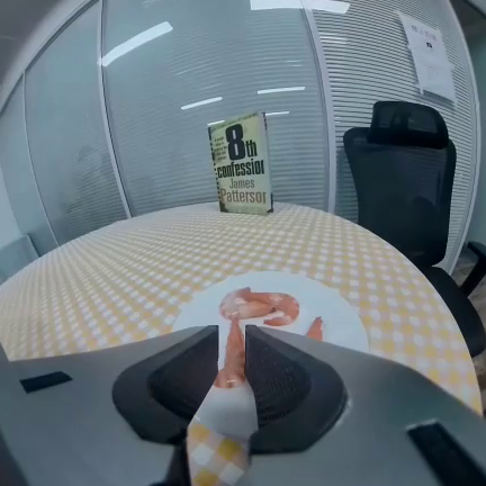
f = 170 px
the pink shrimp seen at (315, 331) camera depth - 114 mm
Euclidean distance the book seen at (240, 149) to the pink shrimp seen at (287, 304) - 381 mm
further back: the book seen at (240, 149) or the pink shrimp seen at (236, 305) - the book
